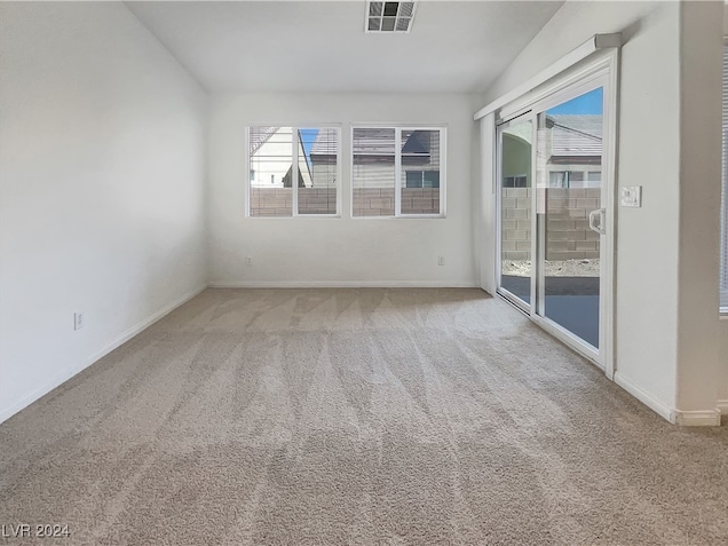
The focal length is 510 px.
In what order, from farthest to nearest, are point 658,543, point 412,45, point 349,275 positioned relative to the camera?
point 349,275
point 412,45
point 658,543

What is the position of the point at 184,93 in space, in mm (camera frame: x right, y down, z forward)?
(-1954, -1961, 5559)

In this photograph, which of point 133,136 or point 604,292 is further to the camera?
point 133,136

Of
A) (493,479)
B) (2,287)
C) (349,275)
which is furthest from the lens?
(349,275)

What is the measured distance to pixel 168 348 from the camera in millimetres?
3899

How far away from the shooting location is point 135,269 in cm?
430

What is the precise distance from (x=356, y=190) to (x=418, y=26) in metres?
2.73

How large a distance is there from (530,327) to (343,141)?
3544mm

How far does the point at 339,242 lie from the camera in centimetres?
674

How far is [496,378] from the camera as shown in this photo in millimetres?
3207

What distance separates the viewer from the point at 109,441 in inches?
92.1

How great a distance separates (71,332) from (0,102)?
1420 mm

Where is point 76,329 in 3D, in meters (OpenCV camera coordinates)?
(-1.86, 0.36, 3.30)

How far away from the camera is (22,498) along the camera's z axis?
1.87 m

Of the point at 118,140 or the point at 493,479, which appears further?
the point at 118,140

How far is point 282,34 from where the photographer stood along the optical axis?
4442 millimetres

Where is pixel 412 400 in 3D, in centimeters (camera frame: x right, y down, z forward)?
(27, 71, 285)

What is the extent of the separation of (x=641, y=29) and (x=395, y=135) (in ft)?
13.4

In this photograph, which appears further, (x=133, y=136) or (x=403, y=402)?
(x=133, y=136)

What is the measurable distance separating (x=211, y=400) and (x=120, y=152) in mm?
2215

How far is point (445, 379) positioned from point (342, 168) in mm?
4135

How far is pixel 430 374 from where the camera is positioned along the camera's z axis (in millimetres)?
3285

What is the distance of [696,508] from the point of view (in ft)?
5.89
